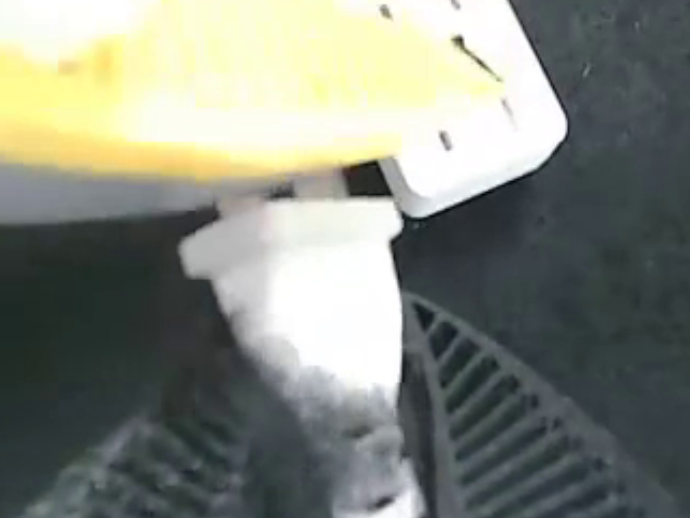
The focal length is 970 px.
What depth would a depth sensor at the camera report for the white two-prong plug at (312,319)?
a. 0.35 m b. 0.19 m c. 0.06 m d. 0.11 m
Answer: d
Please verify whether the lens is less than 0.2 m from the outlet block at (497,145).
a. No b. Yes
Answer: b
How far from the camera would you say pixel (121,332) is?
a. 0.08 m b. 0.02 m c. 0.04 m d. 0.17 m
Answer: d
